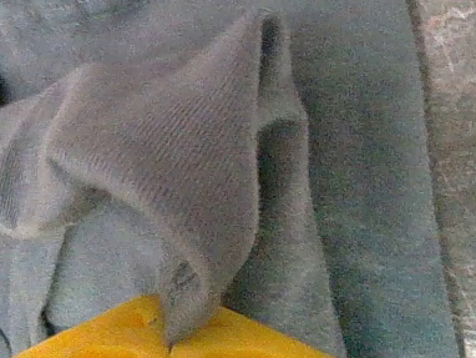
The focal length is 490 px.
<question>From the tips of the fingers, how far forward along the approach axis is the cloth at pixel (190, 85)? Measure in cm. Tell me briefly.</question>
<answer>Estimated 1.7 cm.</answer>
<question>Gripper needs to face the cloth. What's the shift across and up/down? Measure in cm. Reply in plain English.</question>
<answer>0.2 cm to the right and 4.1 cm up in the tool frame.</answer>
